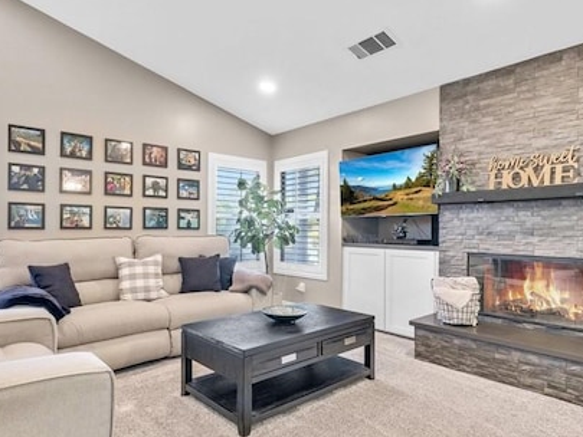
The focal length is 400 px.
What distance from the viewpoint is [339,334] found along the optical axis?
2811 mm

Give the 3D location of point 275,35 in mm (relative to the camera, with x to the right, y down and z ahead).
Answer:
(-161, -1604, 3585)

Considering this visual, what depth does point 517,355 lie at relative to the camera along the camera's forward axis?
121 inches

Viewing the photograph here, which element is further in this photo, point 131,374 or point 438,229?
point 438,229

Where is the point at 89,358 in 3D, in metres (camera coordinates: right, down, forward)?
(-0.81, 0.56, 1.51)

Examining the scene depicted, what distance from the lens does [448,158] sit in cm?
406

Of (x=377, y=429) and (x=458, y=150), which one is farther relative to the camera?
(x=458, y=150)

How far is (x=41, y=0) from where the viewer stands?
3456 mm

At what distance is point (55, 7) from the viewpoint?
3.53 m

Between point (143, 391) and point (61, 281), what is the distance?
122 cm

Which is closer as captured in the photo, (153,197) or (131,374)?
(131,374)

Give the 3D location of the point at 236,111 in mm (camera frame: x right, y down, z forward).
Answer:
(-737, -1385, 5215)

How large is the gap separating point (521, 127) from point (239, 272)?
9.50ft

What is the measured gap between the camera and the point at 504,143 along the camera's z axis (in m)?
3.76

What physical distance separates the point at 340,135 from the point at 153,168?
88.7 inches

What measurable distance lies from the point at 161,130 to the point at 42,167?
4.59 ft

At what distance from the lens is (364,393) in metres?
2.82

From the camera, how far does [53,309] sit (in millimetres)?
2737

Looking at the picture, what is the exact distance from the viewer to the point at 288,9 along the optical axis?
3245mm

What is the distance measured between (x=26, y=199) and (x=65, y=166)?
0.49 metres

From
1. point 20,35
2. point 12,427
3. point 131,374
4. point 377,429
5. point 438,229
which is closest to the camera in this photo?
point 12,427

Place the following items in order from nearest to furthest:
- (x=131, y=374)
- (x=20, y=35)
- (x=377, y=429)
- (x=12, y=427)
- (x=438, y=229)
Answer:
1. (x=12, y=427)
2. (x=377, y=429)
3. (x=131, y=374)
4. (x=20, y=35)
5. (x=438, y=229)

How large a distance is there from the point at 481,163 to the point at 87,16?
3.86m
